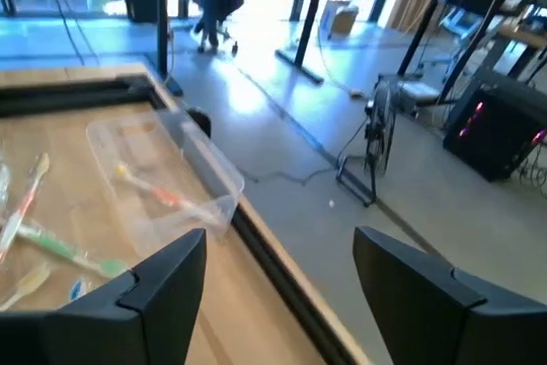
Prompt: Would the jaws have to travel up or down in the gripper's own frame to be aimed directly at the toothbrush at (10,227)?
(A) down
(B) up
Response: A

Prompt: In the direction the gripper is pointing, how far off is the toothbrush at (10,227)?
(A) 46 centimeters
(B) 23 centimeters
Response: B

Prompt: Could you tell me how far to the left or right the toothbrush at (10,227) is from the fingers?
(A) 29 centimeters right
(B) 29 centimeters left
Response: B

